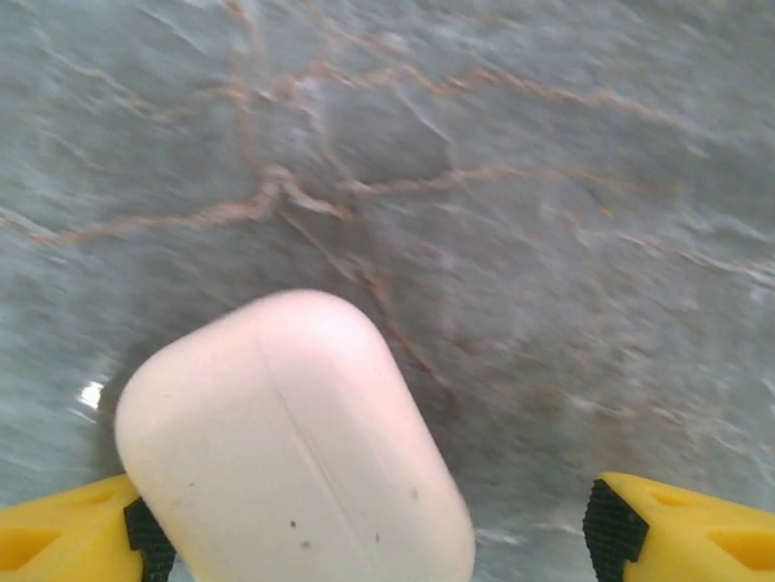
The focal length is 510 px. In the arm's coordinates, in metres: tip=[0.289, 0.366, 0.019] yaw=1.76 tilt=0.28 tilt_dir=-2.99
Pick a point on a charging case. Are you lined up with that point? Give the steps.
Charging case: at (292, 452)
Spot straight below the gripper: (383, 495)
Error right in the picture ≈ -0.013 m
Error up in the picture ≈ 0.018 m
Picture right, in the arm's axes = (cos(yaw), sin(yaw)) = (cos(1.76), sin(1.76)) = (-0.188, 0.982)
Picture up, in the arm's axes = (-sin(yaw), cos(yaw)) = (-0.982, -0.188)
Move = error right × picture right + error up × picture up = -0.013 × (-0.188, 0.982) + 0.018 × (-0.982, -0.188) = (-0.015, -0.016) m
New position = tip + move = (0.289, 0.366) + (-0.015, -0.016) = (0.274, 0.350) m
Length of the move = √((-0.015)² + (-0.016)²) = 0.022 m
Lined up (within 0.02 m)? 0.022 ≥ 0.02, so no
